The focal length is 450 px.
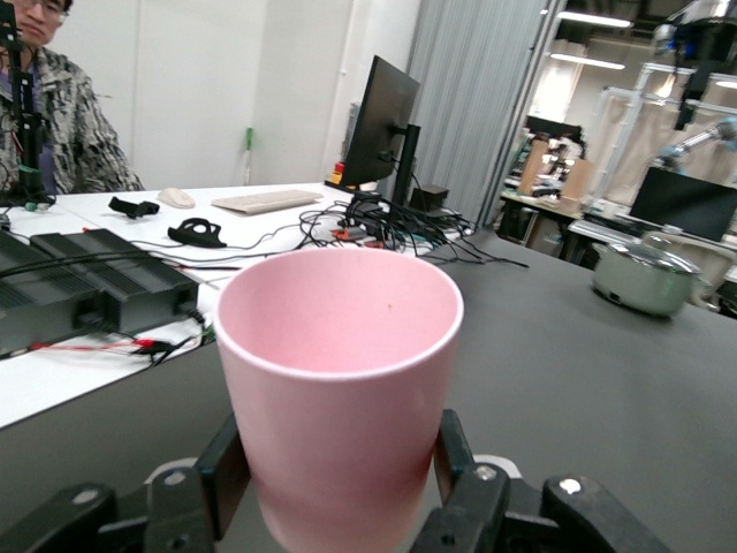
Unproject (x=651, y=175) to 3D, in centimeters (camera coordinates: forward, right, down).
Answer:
(275.8, 173.9, -65.9)

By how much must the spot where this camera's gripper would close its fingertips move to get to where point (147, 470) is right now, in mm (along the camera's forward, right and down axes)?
(235, -192, 108)

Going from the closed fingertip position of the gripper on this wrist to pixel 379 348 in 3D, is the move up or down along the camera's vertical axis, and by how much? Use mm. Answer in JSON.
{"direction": "up", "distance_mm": 39}

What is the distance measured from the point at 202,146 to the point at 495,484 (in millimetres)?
2757

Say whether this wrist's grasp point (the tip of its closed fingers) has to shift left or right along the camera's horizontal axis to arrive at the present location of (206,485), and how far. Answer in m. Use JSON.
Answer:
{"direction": "left", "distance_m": 0.034}

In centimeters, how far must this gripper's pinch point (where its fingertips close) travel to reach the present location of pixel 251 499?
28.4

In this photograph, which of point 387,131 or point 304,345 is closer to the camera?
point 304,345

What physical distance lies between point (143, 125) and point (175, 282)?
6.395 feet

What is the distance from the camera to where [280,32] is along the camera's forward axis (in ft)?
8.43

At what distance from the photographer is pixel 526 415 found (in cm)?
62.2

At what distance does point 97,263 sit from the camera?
0.62 meters

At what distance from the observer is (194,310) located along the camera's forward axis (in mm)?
638

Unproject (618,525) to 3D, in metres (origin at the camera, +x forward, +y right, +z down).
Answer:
(0.091, 0.051, 0.050)

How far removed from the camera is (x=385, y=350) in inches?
5.99

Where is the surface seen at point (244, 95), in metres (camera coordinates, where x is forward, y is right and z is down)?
(2.683, -0.771, -1.126)

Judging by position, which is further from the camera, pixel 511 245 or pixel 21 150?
pixel 511 245

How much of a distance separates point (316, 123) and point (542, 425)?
7.627 feet

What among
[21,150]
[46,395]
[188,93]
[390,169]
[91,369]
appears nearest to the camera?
[46,395]

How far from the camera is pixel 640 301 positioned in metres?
1.18

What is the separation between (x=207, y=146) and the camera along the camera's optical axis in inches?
101.41

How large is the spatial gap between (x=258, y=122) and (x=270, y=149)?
0.18 m

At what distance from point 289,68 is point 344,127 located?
47.5 centimetres

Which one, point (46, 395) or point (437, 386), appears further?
point (46, 395)

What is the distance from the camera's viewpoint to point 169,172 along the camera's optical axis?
241.1 centimetres

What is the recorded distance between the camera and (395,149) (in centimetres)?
141.7

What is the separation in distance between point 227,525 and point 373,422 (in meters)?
0.07

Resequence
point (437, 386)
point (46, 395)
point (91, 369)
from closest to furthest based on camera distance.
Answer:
point (437, 386) < point (46, 395) < point (91, 369)
